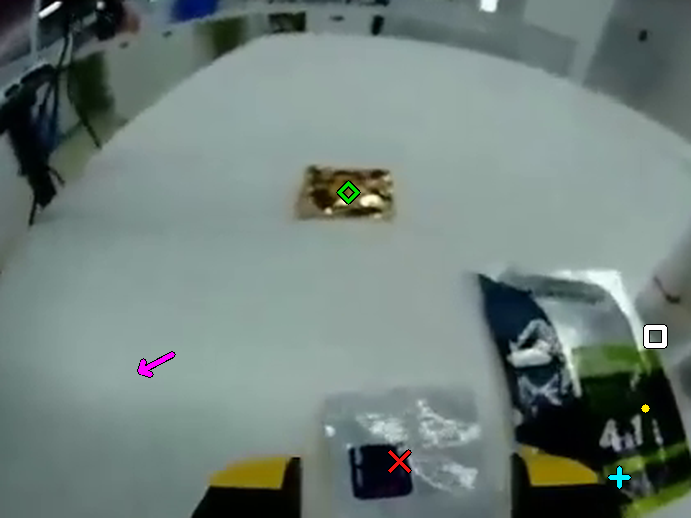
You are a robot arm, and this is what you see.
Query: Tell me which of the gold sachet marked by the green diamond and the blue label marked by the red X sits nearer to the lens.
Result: The blue label.
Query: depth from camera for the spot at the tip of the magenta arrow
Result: 140 millimeters.
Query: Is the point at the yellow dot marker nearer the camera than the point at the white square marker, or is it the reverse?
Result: The point at the yellow dot marker.
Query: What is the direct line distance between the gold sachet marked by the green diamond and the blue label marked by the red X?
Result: 174 millimeters.
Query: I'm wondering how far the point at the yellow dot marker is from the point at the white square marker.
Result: 66 millimeters.
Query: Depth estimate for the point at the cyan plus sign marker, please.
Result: 98 millimeters.
